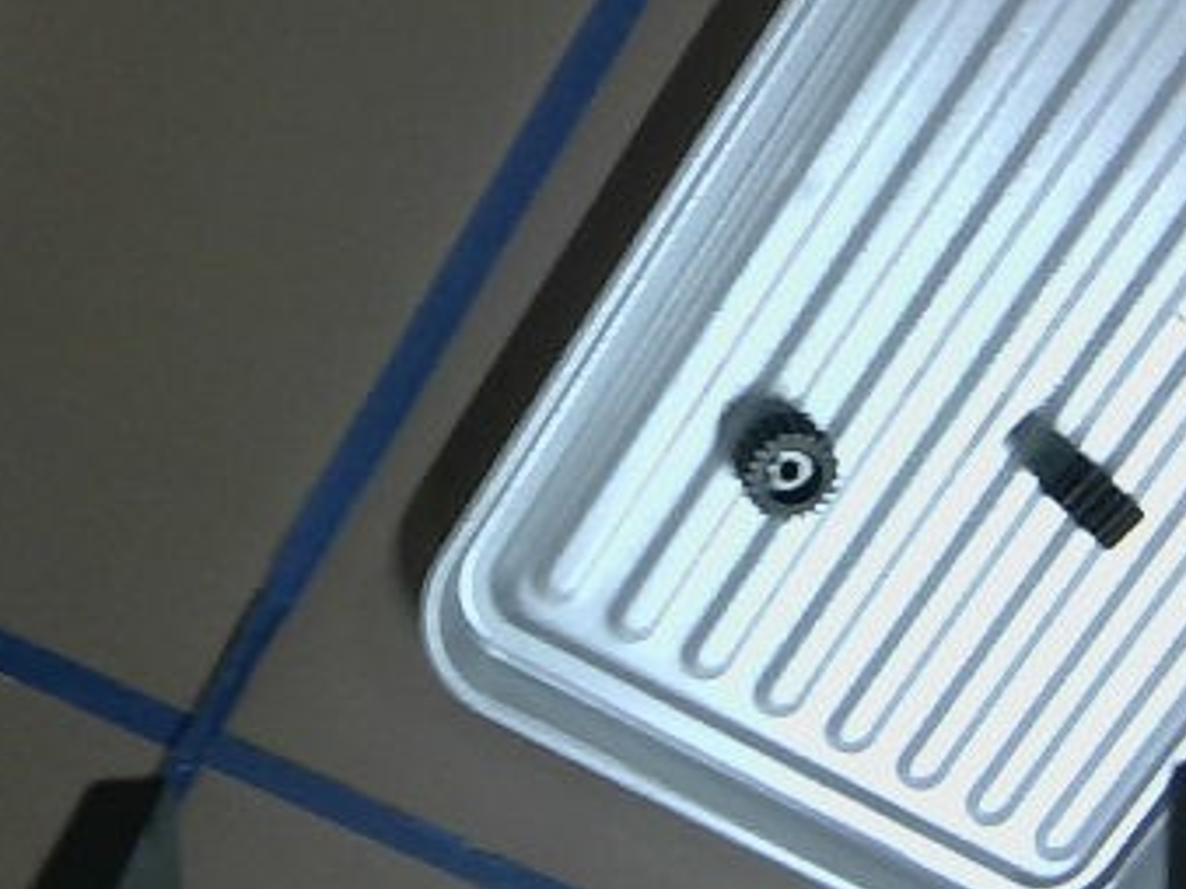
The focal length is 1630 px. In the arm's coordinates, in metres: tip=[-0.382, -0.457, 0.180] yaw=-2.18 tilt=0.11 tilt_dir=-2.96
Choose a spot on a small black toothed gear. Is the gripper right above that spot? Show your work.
Small black toothed gear: at (781, 453)
Where the gripper would land: (528, 325)
Gap right in the image ≈ 0.053 m
Gap up in the image ≈ -0.027 m
Image right, in the arm's axes = (cos(yaw), sin(yaw)) = (cos(-2.18), sin(-2.18)) = (-0.572, -0.820)
Image up, in the arm's axes = (-sin(yaw), cos(yaw)) = (0.820, -0.572)
Move = gap right * image right + gap up * image up = 0.053 * (-0.572, -0.820) + (-0.027) * (0.820, -0.572) = (-0.052, -0.028) m
Target = tip + move = (-0.382, -0.457) + (-0.052, -0.028) = (-0.434, -0.485) m
Distance to move = sqrt((-0.052)^2 + (-0.028)^2) = 0.059 m
Lined up (within 0.02 m)? 0.059 >= 0.02, so no
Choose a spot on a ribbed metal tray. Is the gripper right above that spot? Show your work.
Ribbed metal tray: at (1170, 120)
Where the gripper would land: (528, 325)
Gap right in the image ≈ 0.139 m
Gap up in the image ≈ 0.041 m
Image right, in the arm's axes = (cos(yaw), sin(yaw)) = (cos(-2.18), sin(-2.18)) = (-0.572, -0.820)
Image up, in the arm's axes = (-sin(yaw), cos(yaw)) = (0.820, -0.572)
Move = gap right * image right + gap up * image up = 0.139 * (-0.572, -0.820) + 0.041 * (0.820, -0.572) = (-0.046, -0.137) m
Target = tip + move = (-0.382, -0.457) + (-0.046, -0.137) = (-0.428, -0.594) m
Distance to move = sqrt((-0.046)^2 + (-0.137)^2) = 0.145 m
Lined up (within 0.02 m)? 0.145 >= 0.02, so no
